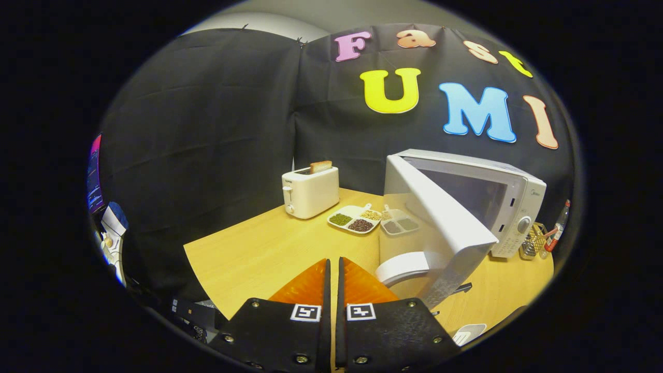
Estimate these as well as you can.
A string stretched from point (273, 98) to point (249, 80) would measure 20 centimeters.
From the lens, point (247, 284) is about 27 centimeters away.
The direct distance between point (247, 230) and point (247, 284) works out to 26 centimeters.
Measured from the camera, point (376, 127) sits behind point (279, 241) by 30 centimeters.
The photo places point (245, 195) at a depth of 81 centimeters.
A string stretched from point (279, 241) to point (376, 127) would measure 70 centimeters.
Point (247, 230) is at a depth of 50 centimeters.
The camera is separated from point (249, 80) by 61 centimeters.
